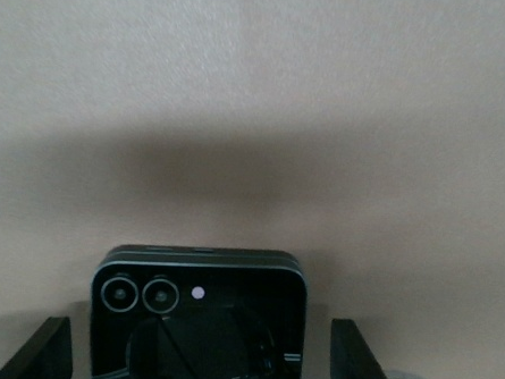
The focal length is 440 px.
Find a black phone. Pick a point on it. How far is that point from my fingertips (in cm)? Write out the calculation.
Where the fingertips would meet: at (201, 328), depth ≈ 16.4 cm
Black phone: at (196, 328), depth ≈ 14.0 cm
Ahead = object depth - fingertip depth = 14.0 - 16.4 = -2.4 cm
Right of the fingertips ≈ 0.0 cm
Down from the fingertips ≈ -0.9 cm
Total distance = √(ahead² + right² + down²) = √((-2.4)² + 0.0² + (-0.9)²) = 2.6 cm
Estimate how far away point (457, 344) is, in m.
0.16
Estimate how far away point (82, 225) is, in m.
0.15
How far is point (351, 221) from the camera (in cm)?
15.3
